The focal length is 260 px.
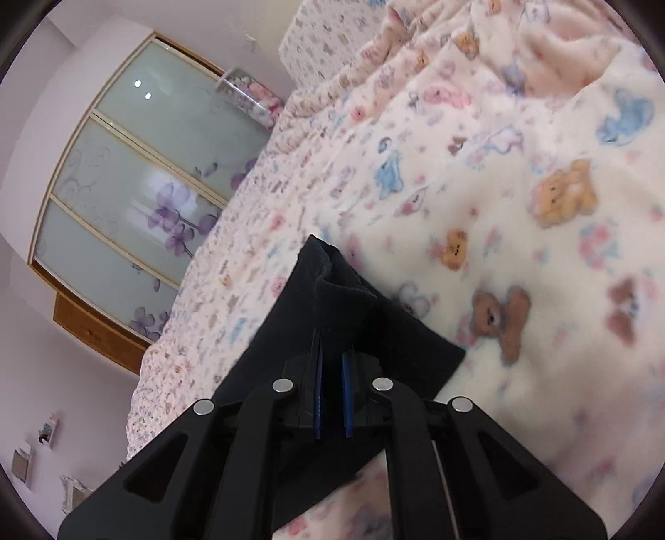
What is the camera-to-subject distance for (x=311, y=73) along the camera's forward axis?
2.202 ft

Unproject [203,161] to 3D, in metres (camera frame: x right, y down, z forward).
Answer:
(-1.038, -0.876, 1.742)

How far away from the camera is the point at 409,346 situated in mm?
119

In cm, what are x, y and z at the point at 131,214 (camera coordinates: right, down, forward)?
(-168.6, -46.2, 161.5)

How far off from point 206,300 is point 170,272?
172.7 cm

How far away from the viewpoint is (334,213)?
0.25m

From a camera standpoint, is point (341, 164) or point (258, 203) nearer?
point (341, 164)

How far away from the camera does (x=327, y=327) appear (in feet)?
0.35

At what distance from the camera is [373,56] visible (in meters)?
0.38

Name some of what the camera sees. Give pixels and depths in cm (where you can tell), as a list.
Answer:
- pants (333, 299): 11.0 cm
- blanket (520, 208)

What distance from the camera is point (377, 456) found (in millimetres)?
111

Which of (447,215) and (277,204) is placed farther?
(277,204)

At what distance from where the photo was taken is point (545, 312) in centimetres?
7.3

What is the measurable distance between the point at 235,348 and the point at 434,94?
0.36m

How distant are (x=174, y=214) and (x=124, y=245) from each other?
0.56 meters

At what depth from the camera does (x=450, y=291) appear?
0.395 ft

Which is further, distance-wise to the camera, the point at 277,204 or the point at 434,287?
the point at 277,204

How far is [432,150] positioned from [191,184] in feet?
6.89
